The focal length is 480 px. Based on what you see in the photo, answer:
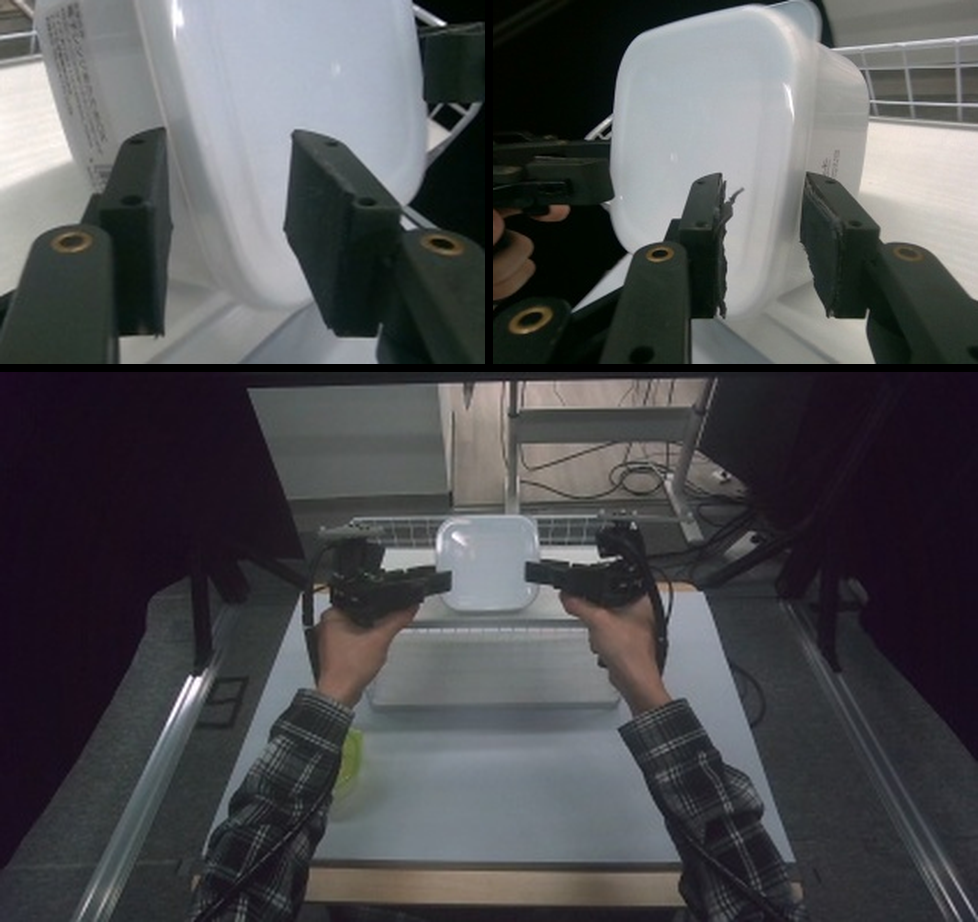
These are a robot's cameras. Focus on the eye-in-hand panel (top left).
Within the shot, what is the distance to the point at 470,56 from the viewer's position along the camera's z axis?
0.171m

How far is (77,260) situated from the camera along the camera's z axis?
6.5cm

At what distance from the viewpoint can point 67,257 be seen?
0.065 m

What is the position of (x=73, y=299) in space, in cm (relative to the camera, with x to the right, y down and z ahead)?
(-2.1, 1.4, 5.7)

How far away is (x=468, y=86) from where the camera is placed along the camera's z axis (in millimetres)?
175

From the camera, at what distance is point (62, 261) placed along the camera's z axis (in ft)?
0.211

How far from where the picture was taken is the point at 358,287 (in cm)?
8.0

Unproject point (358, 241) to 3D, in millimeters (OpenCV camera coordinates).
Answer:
(18, 10, 78)

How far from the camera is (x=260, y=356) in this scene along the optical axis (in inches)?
15.25

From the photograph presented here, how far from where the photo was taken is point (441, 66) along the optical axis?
17.5 centimetres

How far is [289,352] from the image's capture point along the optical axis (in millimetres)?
402

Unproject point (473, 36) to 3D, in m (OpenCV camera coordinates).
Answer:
(0.078, -0.050, 0.170)

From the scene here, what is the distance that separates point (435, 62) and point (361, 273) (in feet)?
0.405
